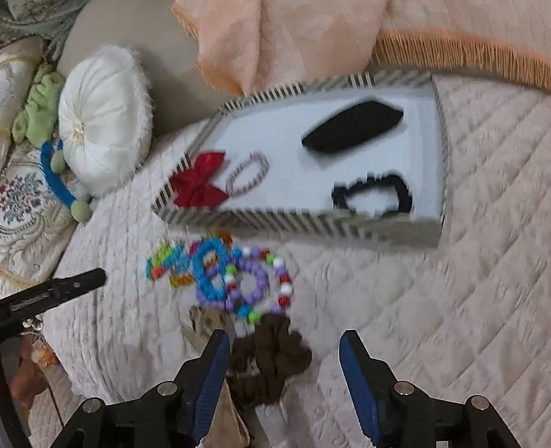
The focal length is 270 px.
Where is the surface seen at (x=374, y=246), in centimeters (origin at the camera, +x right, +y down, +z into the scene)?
(7.7, 1.6, 19.8)

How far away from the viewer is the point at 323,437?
0.128 meters

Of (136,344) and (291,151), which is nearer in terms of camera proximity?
(136,344)

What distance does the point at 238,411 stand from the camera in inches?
5.81

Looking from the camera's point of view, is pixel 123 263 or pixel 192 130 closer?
pixel 123 263

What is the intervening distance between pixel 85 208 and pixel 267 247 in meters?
0.607

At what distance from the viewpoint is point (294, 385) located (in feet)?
0.522

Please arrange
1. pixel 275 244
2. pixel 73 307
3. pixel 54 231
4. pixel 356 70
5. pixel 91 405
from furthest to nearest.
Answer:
pixel 54 231 > pixel 73 307 > pixel 356 70 > pixel 275 244 > pixel 91 405

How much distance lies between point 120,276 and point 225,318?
0.760 feet

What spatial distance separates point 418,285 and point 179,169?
330 millimetres

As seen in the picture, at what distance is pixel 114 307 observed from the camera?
30.7 cm

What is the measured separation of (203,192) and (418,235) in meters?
0.246

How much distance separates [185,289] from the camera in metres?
0.262

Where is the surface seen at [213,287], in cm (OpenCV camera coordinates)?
(-5.8, 5.8, 23.9)

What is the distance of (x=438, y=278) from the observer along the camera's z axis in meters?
0.160

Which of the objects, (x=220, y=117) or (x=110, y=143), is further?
(x=110, y=143)

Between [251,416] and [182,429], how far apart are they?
0.425 feet

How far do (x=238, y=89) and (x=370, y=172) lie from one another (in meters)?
0.352

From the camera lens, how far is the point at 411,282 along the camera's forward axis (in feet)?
0.552

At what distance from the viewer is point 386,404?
6.2 cm

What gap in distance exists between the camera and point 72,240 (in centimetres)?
59.6

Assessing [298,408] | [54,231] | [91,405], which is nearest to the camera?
[91,405]

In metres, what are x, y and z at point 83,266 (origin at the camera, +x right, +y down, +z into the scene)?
(-0.400, 0.070, 0.446)
